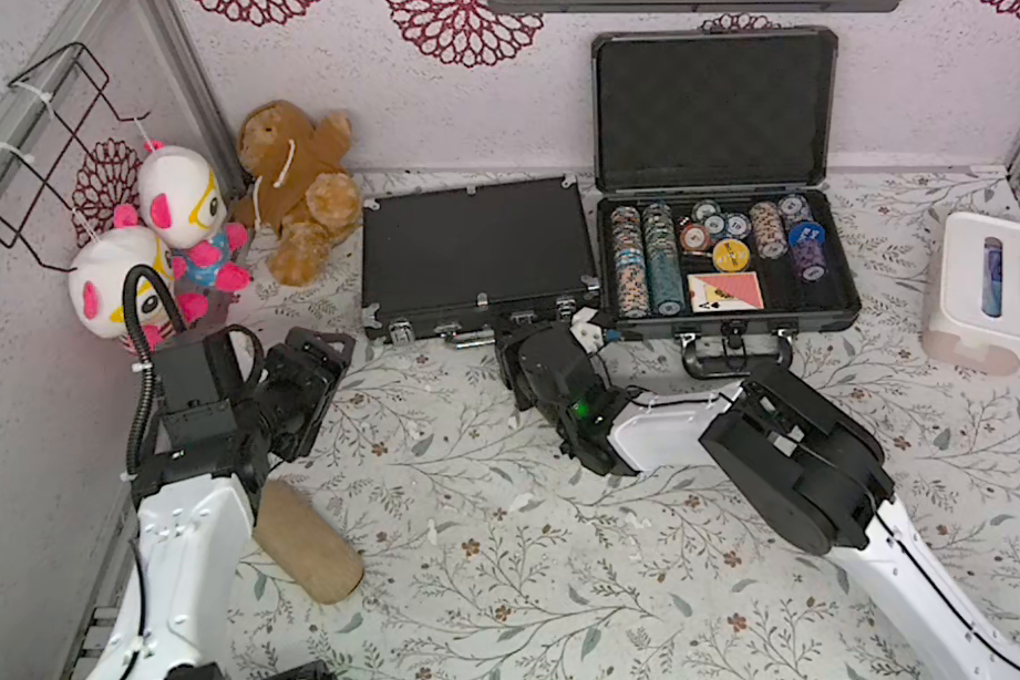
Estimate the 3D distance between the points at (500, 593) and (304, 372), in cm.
31.3
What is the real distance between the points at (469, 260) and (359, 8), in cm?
35.8
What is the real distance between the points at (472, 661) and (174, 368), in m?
0.413
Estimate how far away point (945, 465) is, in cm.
94.7
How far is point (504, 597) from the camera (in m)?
0.851
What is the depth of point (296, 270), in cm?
102.9
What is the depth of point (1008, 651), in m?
0.657
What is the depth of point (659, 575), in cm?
86.5
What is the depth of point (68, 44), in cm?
84.3
